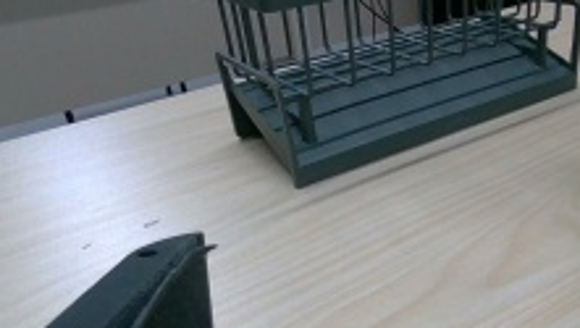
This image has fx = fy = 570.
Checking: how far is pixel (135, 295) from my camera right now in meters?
I'd say 0.079 meters.

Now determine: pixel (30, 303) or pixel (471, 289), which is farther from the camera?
Pixel (30, 303) is more distant.

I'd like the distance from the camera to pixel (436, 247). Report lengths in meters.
Approximately 0.249 meters.

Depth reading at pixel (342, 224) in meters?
Depth: 0.281 meters.

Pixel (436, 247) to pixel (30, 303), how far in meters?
I get 0.180 meters.

